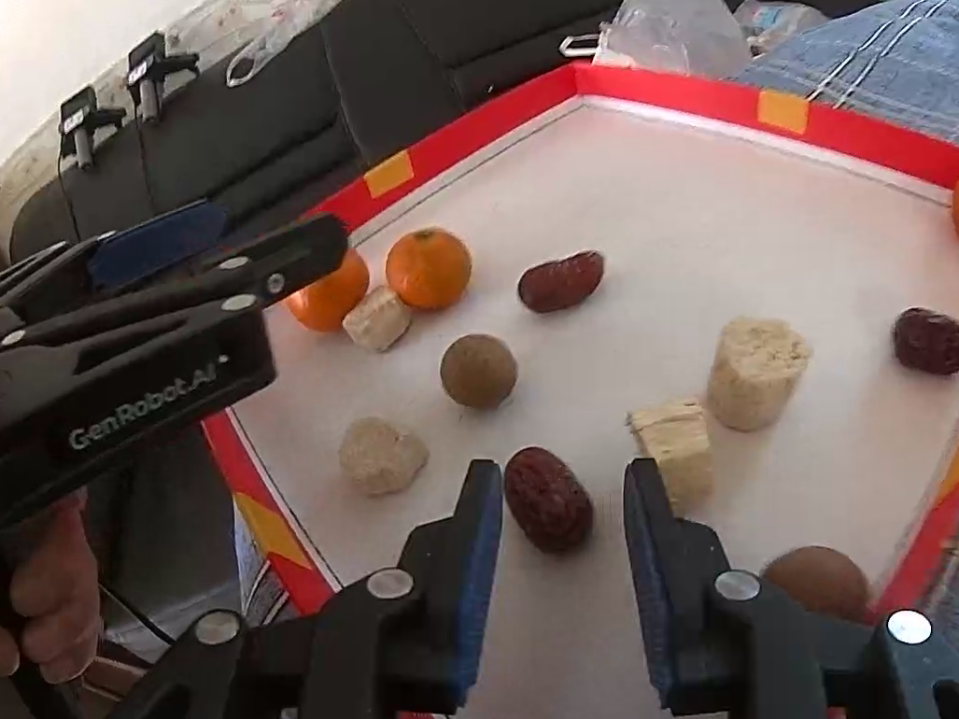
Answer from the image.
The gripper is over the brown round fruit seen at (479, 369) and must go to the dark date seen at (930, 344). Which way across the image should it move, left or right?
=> Right.
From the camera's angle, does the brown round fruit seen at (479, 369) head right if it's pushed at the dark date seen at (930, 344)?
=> Yes.
